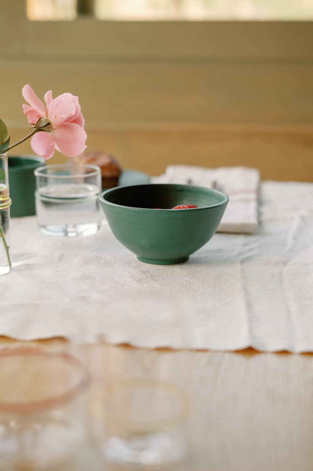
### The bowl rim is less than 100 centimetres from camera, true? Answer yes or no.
Yes

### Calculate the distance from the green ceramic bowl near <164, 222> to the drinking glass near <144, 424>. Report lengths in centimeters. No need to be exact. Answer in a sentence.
Between the green ceramic bowl near <164, 222> and the drinking glass near <144, 424>, the distance is 34 centimetres.

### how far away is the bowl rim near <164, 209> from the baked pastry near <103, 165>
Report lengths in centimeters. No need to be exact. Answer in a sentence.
The distance of the baked pastry near <103, 165> from the bowl rim near <164, 209> is about 33 centimetres.

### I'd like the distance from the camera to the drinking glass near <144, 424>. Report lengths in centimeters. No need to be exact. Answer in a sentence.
Looking through the camera, the drinking glass near <144, 424> is about 50 centimetres away.

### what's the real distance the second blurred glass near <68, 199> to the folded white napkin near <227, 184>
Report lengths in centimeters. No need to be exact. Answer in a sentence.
In the real scene, the second blurred glass near <68, 199> and the folded white napkin near <227, 184> are separated by 30 centimetres, point to point.

